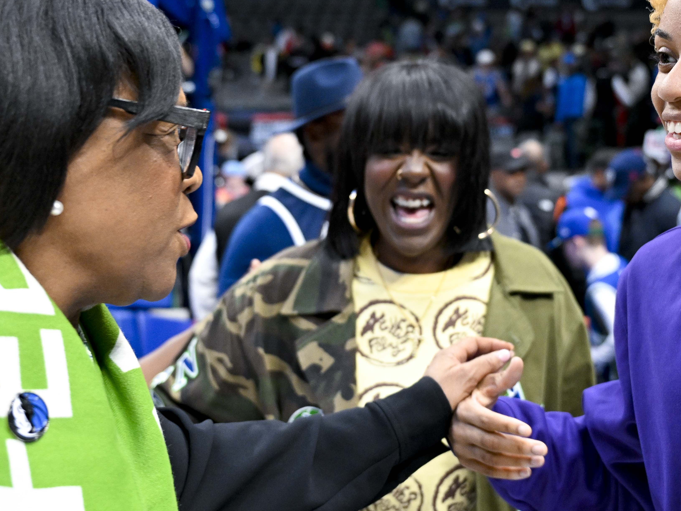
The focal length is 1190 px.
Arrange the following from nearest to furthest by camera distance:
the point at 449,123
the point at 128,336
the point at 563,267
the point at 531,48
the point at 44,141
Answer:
the point at 44,141, the point at 449,123, the point at 128,336, the point at 563,267, the point at 531,48

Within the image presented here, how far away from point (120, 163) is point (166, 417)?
58cm

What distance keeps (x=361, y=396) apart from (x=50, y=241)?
126 centimetres

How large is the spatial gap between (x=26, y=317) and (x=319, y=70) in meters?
2.99

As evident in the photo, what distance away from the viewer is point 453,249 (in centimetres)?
272

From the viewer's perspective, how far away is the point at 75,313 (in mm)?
1493

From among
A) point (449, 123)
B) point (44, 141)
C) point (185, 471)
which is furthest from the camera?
point (449, 123)

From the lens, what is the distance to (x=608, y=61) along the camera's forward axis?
23374mm

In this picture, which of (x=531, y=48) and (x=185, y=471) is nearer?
(x=185, y=471)

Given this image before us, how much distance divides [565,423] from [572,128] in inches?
734

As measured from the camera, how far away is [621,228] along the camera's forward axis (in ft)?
25.7

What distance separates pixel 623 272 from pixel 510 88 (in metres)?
23.8

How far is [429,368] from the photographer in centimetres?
208

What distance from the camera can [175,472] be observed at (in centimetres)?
173

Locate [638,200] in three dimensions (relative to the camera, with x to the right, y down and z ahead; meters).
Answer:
(1.90, -0.35, 7.51)

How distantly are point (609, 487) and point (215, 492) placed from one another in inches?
27.9

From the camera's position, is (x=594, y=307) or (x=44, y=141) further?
(x=594, y=307)

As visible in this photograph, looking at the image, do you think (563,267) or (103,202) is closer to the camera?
(103,202)

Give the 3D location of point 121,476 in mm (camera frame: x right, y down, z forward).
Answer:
(-241, 245, 1326)

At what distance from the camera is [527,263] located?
2.75m

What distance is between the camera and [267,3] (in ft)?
109

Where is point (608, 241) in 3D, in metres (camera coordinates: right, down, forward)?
(1.88, -0.10, 8.26)

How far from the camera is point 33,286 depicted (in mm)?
1327
